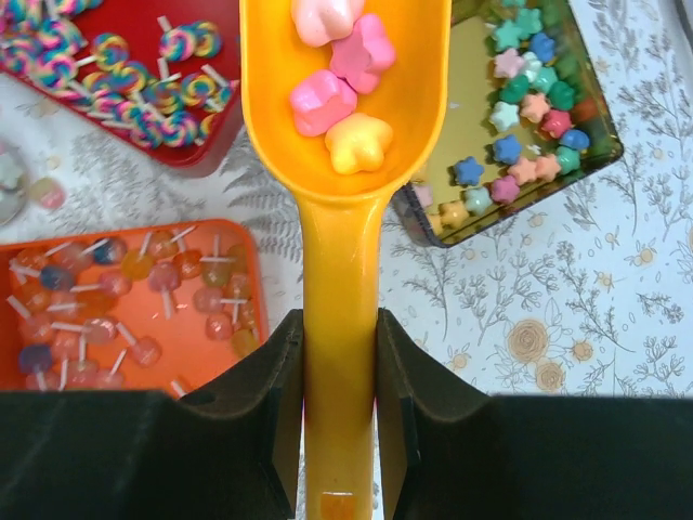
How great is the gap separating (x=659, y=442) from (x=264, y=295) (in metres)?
0.32

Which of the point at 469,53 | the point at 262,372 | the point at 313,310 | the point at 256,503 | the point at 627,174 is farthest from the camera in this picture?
the point at 627,174

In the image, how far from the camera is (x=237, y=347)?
33.6cm

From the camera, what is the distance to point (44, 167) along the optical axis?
0.32 meters

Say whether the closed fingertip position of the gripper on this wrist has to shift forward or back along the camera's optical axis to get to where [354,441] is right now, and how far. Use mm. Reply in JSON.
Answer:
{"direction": "back", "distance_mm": 21}

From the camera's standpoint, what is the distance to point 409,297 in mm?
361

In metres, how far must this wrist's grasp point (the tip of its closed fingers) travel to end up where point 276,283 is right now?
0.20

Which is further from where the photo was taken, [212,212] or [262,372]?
[212,212]

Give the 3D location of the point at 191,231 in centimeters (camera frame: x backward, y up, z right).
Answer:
(-32.9, 2.6, -12.1)

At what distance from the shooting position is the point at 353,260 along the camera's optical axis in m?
0.12

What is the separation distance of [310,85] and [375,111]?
0.02m

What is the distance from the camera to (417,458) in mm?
60

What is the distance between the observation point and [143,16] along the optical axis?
1.035ft

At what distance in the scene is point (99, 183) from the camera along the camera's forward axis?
321 millimetres

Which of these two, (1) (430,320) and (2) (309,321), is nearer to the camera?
(2) (309,321)

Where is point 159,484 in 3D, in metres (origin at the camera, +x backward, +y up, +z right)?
(-0.037, -0.019, -0.016)

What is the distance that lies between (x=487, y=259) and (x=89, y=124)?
1.104 feet

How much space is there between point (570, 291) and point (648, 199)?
113mm

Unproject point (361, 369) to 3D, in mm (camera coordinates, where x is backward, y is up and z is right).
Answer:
(-125, -31, 4)

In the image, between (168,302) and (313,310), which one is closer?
(313,310)

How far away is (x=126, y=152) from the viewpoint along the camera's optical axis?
12.69 inches

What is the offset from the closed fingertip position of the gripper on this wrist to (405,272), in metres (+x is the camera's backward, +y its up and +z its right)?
(-0.210, 0.013, 0.051)

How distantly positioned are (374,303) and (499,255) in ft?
0.90

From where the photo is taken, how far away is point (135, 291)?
1.069ft

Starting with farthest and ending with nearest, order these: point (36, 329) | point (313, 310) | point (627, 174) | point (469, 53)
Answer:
point (627, 174)
point (469, 53)
point (36, 329)
point (313, 310)

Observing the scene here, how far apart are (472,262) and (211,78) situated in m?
0.26

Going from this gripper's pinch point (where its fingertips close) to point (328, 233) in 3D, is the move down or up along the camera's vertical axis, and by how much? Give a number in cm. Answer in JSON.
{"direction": "up", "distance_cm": 2.8}
